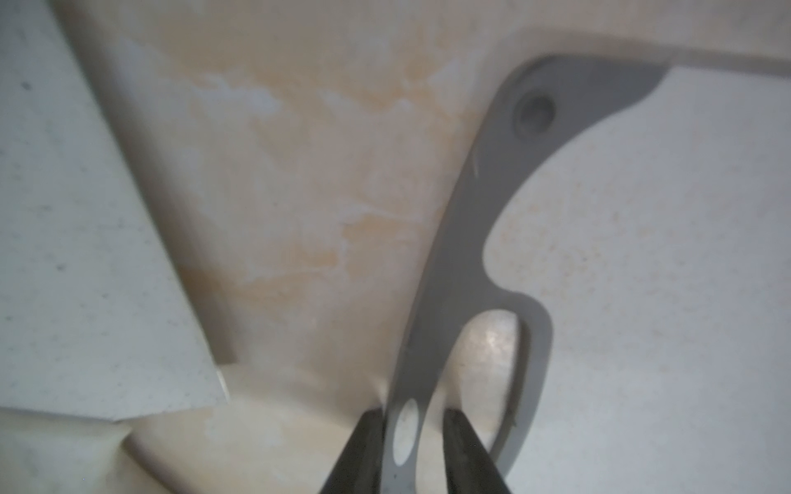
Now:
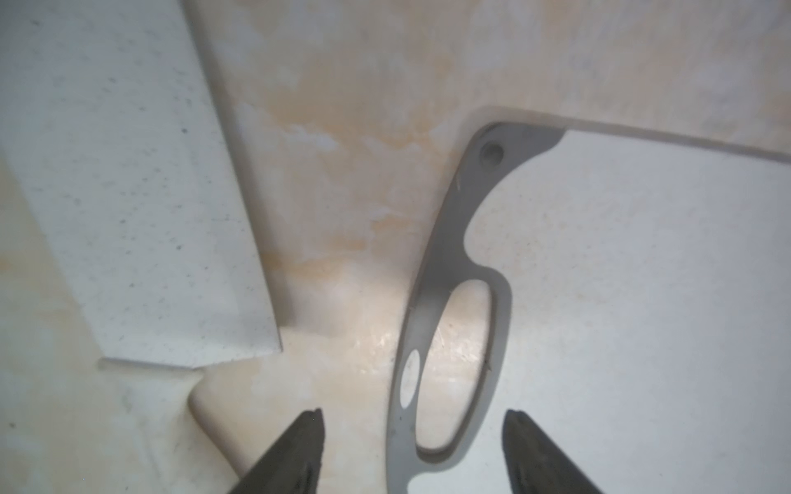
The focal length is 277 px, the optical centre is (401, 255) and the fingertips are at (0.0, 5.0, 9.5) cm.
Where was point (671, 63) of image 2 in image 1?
out of view
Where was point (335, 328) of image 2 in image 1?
[304, 367]
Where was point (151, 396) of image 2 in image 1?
[61, 457]
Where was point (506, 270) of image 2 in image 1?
[547, 297]
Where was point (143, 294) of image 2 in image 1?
[27, 330]
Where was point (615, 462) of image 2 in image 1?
out of view
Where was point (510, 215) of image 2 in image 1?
[558, 216]
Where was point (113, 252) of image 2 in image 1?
out of view
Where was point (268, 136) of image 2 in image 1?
[171, 94]
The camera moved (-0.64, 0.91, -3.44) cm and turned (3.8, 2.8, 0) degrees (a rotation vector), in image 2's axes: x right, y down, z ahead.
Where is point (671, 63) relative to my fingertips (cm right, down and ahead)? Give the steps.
In image 1: out of view, so can't triangulate
Depth by eye ≈ 8.7 cm
Right of the camera ≈ 8.4 cm
Down from the camera ≈ -5.7 cm
From the fingertips = (right, down, depth) - fingertips = (8.4, -5.7, 8.7) - (0.0, 5.0, 9.5) = (8.4, -10.7, -0.8) cm
Between the fingers? no
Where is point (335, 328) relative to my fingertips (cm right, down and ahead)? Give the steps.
In image 1: (304, 367)
Lens distortion: small
With the camera's turn undone = (304, 367) rotated by (-3.8, -2.8, 0) degrees = (285, 391)
Shift in y = 391 - 328 = 63 px
Pixels from centre = 391 - 255 = 136 px
Depth = (focal length * move down - pixels from centre * move ahead) / shift = (277 * 0.91 - 136 * (-3.44)) / 63 = (252.07 - (-467.84)) / 63 = 719.91 / 63 = 11.4 cm
Right of the camera ≈ -2.7 cm
Down from the camera ≈ 2.8 cm
From the fingertips = (right, down, depth) - fingertips = (-2.7, 2.8, 11.4) - (0.0, 5.0, 9.5) = (-2.7, -2.2, 1.9) cm
Between the fingers? no
